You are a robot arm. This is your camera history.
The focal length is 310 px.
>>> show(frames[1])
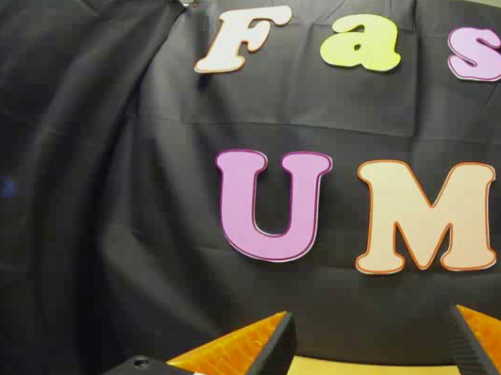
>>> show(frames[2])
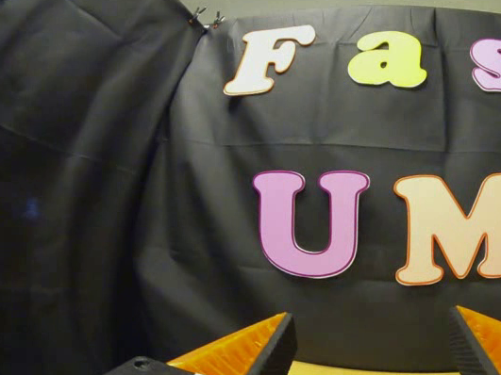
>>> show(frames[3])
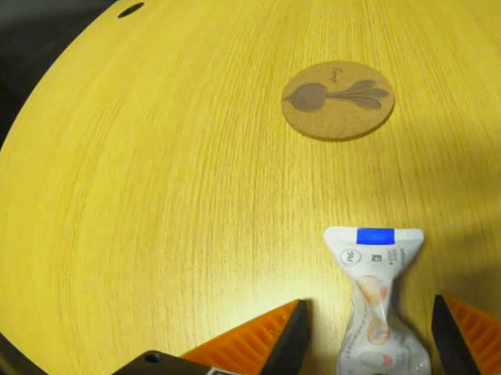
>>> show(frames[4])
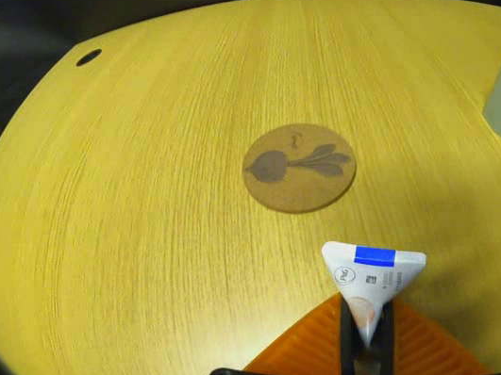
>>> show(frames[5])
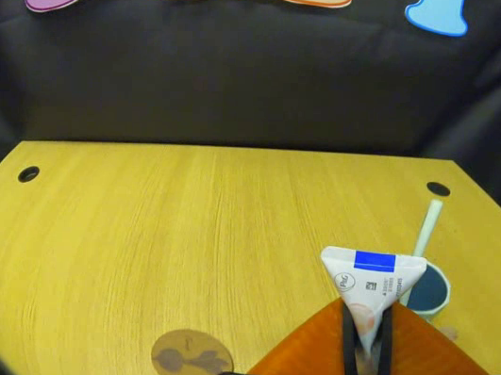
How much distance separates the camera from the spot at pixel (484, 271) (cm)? 37.4
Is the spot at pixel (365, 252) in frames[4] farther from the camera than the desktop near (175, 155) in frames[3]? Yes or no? No.
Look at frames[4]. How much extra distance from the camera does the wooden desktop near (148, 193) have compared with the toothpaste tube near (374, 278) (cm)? 12.6
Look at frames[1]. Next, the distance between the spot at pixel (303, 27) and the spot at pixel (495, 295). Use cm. 108.0
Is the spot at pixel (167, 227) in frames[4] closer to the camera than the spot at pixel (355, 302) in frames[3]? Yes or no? No.
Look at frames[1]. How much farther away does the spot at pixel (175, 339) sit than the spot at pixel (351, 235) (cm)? 14.3
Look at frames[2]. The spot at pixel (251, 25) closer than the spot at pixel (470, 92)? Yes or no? No.
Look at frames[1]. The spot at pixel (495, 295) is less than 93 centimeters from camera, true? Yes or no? Yes.
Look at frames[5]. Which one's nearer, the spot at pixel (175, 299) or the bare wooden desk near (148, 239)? spot at pixel (175, 299)
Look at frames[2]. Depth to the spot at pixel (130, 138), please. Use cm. 86.8
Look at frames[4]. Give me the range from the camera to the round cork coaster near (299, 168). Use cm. 22.3
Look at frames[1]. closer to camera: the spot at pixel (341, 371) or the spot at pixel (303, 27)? spot at pixel (341, 371)
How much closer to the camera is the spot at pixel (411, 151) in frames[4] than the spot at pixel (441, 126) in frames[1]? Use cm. 42.5
